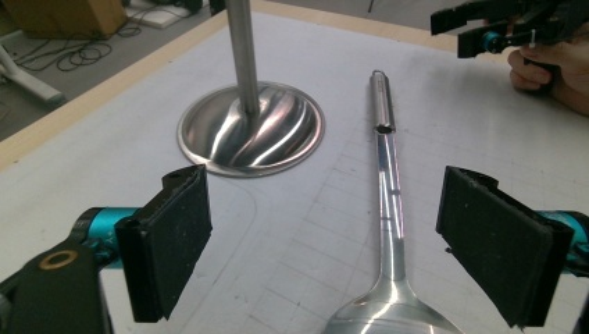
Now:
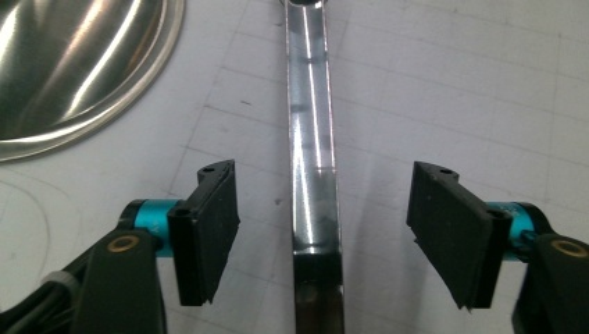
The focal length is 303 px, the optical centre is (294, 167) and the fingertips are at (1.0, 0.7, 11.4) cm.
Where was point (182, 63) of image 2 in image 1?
[321, 150]
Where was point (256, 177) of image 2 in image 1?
[358, 201]
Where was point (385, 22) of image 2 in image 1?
[422, 147]
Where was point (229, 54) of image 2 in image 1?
[345, 150]
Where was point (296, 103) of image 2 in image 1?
[382, 165]
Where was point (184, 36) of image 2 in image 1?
[322, 140]
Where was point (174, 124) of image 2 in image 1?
[317, 174]
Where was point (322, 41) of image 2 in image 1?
[392, 148]
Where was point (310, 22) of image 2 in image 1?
[387, 140]
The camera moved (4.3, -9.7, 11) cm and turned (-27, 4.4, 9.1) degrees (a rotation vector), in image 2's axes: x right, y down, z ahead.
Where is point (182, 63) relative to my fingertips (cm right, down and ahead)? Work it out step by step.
Same point in image 1: (321, 150)
Lens distortion: small
With the camera's turn undone = (321, 150) rotated by (27, -4.4, -9.1) degrees = (283, -11)
Shift in x = 283 - 182 = 101 px
Pixels from centre = 283 - 294 = -11 px
Depth = (focal length * move right - pixels from centre * move ahead) / shift = (303 * 4.3 - (-11) * 11) / 101 = (1302.9 - (-121)) / 101 = 1423.9 / 101 = 14.1 cm
Right of the camera = (x - centre x) * depth / focal length = (182 - 294) * 14.1 / 303 = -5.2 cm
Down from the camera = (y - centre y) * depth / focal length = (63 - 167) * 14.1 / 303 = -4.8 cm
From the fingertips = (right, down, depth) - fingertips = (-5.2, -4.8, 14.1) - (1.0, 0.7, 11.4) = (-6.2, -5.5, 2.7) cm
Between the fingers? no
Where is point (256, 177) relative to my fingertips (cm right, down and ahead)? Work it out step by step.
Same point in image 1: (358, 201)
Lens distortion: small
With the camera's turn undone = (358, 201) rotated by (27, -4.4, -9.1) degrees = (330, 45)
Shift in y = 45 - 177 = -132 px
Pixels from centre = 45 - 167 = -122 px
Depth = (focal length * move down - pixels from centre * move ahead) / shift = (303 * (-9.7) - (-122) * 11) / (-132) = (-2939.1 - (-1342)) / (-132) = -1597.1 / (-132) = 12.1 cm
Right of the camera = (x - centre x) * depth / focal length = (256 - 294) * 12.1 / 303 = -1.5 cm
Down from the camera = (y - centre y) * depth / focal length = (177 - 167) * 12.1 / 303 = 0.4 cm
From the fingertips = (right, down, depth) - fingertips = (-1.5, 0.4, 12.1) - (1.0, 0.7, 11.4) = (-2.5, -0.3, 0.7) cm
Between the fingers? maybe
